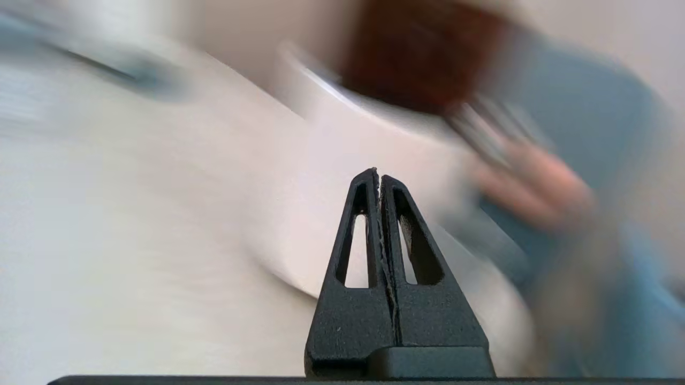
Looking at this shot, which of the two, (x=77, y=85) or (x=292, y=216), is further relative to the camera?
(x=77, y=85)

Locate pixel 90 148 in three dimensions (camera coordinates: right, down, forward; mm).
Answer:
(-410, -76, 559)

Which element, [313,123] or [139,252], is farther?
[139,252]

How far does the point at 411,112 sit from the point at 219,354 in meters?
0.299

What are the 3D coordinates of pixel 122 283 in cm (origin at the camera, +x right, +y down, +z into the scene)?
(-24.0, 9.6, 37.6)

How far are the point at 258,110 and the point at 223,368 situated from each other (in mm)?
646

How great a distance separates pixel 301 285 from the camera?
42.3cm

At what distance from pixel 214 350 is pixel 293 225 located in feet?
0.495

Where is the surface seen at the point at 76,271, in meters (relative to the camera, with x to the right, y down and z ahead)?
(-0.288, 0.082, 0.371)

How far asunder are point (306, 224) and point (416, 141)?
15.2cm

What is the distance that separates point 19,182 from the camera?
17.87 inches

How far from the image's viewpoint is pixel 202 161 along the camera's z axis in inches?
24.41

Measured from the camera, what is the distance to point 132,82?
0.780 metres

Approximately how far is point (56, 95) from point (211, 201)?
431mm

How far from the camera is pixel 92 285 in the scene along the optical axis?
36.3 centimetres

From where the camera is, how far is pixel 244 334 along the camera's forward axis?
0.366 meters

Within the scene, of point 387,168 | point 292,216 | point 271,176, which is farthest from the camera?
point 271,176

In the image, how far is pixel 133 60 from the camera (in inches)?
32.85

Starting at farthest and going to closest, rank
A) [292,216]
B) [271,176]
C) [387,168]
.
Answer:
[271,176] > [292,216] > [387,168]

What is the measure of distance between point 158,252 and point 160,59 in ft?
2.132

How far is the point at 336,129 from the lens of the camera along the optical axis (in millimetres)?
330

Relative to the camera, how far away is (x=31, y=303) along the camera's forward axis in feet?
1.086

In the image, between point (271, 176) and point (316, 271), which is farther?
point (271, 176)
